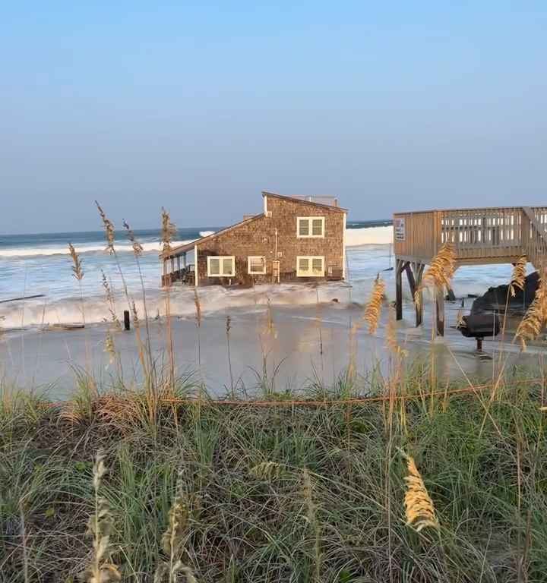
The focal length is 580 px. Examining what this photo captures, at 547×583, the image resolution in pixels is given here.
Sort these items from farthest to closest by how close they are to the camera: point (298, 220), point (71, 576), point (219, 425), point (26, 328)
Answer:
point (298, 220) → point (26, 328) → point (219, 425) → point (71, 576)

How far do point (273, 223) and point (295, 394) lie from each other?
954 inches

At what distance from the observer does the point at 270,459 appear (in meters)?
3.82

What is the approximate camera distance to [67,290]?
25.2 meters

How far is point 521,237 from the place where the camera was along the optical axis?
39.6 ft

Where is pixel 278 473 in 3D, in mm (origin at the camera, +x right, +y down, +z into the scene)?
(30, 1099, 3506)

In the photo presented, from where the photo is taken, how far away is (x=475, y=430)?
13.0 ft

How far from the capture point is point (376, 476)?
3.38 meters

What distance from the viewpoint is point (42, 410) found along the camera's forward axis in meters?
4.79

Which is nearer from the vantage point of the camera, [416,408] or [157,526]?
[157,526]

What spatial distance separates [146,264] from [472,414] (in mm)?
41309

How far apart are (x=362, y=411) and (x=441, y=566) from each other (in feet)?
5.93

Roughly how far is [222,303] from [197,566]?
19.0 meters

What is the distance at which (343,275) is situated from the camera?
29188mm

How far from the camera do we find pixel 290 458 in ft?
12.5

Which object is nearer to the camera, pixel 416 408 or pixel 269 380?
pixel 416 408

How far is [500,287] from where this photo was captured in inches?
635

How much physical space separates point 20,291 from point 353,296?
14.4 meters

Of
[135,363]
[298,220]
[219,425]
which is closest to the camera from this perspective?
[219,425]

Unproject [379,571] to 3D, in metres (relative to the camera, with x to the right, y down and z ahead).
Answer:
(0.50, 1.34, 2.76)

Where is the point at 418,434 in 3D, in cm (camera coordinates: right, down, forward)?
(99, 98, 397)

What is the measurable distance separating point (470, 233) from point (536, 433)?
839 centimetres

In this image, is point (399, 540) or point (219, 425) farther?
point (219, 425)
